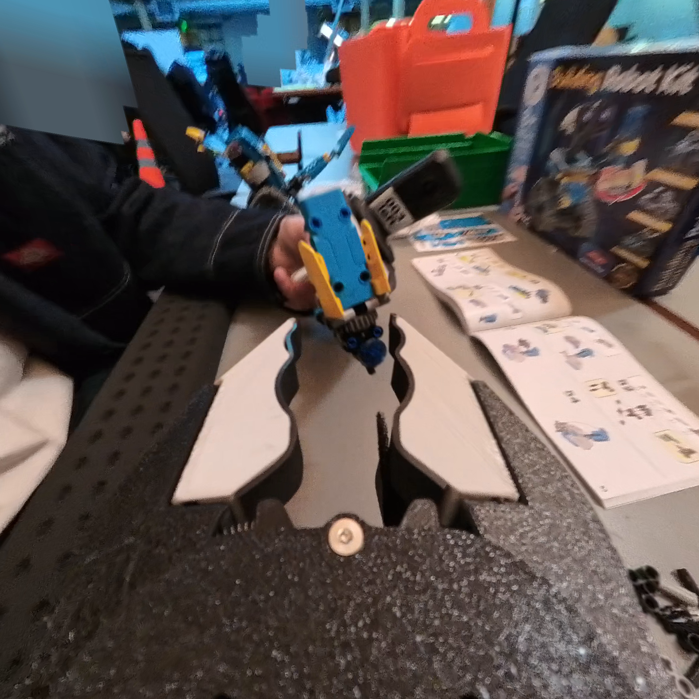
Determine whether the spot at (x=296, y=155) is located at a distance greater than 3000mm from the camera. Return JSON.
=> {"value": false}
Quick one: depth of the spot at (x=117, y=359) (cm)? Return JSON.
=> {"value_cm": 36.7}
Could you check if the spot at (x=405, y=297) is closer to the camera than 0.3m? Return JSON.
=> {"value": false}
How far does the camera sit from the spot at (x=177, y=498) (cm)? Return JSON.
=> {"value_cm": 6.2}
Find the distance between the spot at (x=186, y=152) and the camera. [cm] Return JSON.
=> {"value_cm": 110.4}
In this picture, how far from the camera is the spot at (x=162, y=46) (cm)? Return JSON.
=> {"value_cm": 406.1}
